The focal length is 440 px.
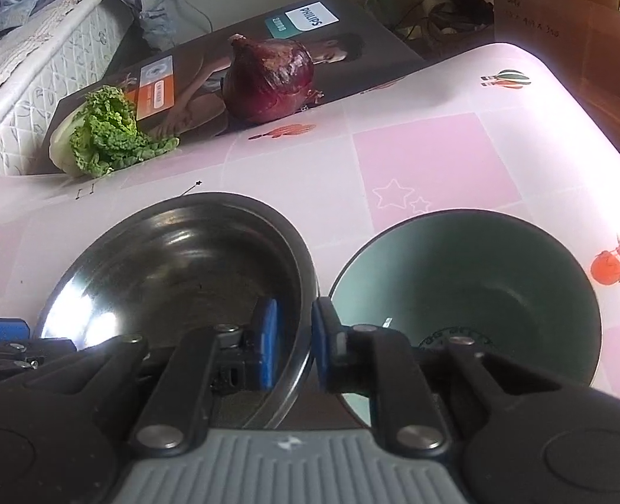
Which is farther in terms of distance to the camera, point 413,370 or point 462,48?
point 462,48

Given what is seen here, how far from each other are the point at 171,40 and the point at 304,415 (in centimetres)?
157.7

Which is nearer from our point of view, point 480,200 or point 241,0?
point 480,200

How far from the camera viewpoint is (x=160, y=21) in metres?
1.367

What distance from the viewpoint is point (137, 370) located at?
0.082m

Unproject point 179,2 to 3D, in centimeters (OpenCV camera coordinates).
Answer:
(-49.8, -94.7, 144.5)

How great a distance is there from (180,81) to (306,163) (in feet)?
1.201

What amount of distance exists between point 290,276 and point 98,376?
0.481 ft

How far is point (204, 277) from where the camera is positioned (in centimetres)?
25.2

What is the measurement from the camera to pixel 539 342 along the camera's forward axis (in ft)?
0.567

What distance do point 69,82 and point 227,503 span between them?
3.608ft

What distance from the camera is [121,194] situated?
0.353 m

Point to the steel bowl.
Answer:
(183,281)

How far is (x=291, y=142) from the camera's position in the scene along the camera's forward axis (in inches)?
13.55

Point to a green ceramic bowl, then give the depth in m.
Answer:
(466,293), 0.202 m

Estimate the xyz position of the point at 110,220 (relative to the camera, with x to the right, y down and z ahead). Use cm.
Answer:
(-16.3, -2.4, 33.6)

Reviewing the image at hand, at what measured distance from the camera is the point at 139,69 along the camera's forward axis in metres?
0.651

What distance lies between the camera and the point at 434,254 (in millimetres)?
200

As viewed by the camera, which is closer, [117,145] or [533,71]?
[533,71]
